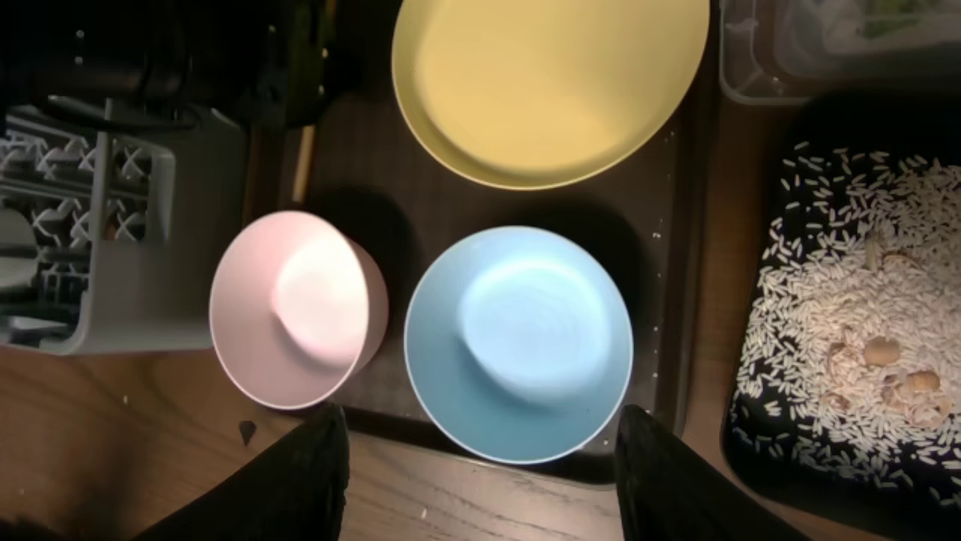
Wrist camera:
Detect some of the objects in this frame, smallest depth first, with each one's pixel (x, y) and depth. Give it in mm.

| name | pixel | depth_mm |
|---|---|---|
| black tray | [930, 126] | 234 |
| clear plastic container | [774, 51] | 257 |
| blue bowl | [518, 344] | 292 |
| yellow bowl | [503, 93] | 306 |
| gray plastic dish rack | [146, 223] | 308 |
| dark brown tray | [371, 179] | 334 |
| pink bowl | [299, 307] | 344 |

